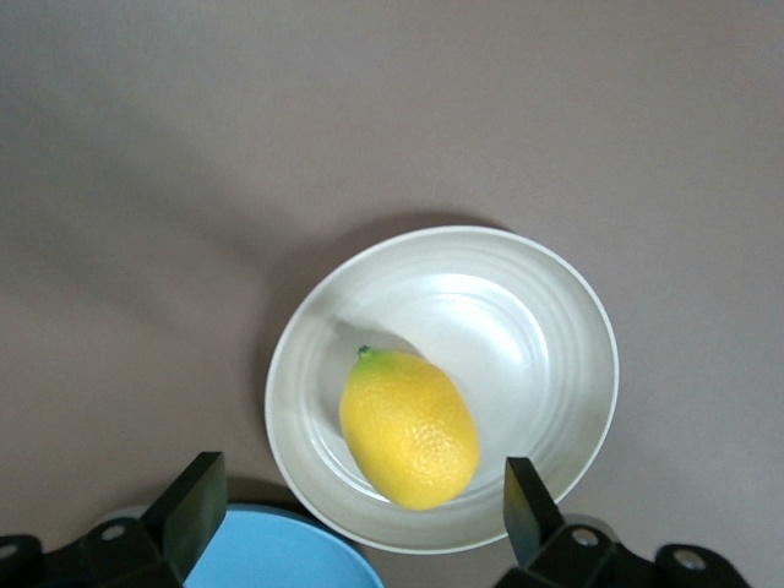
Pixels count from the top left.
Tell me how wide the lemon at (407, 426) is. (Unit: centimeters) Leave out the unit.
5.8

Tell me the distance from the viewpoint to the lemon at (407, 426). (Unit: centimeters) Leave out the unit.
21.1

